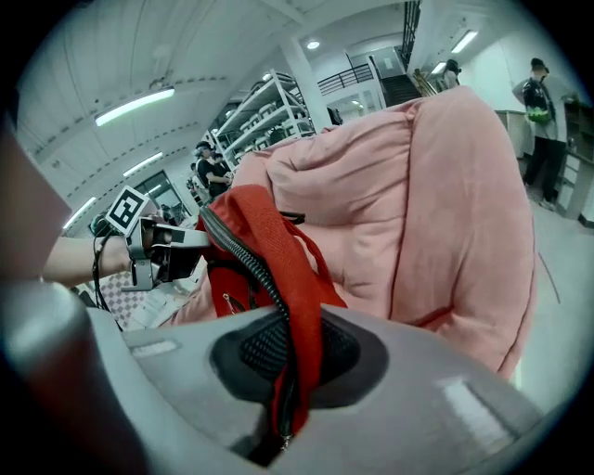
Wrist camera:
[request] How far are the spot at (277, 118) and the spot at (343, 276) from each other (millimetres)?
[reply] 2501 millimetres
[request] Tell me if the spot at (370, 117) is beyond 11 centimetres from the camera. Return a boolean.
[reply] true
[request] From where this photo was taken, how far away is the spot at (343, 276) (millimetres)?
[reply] 290 millimetres
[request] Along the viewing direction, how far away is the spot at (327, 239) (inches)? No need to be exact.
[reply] 13 inches
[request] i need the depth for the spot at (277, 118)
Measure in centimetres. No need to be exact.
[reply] 182 centimetres
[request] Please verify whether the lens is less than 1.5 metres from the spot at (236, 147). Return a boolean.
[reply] false
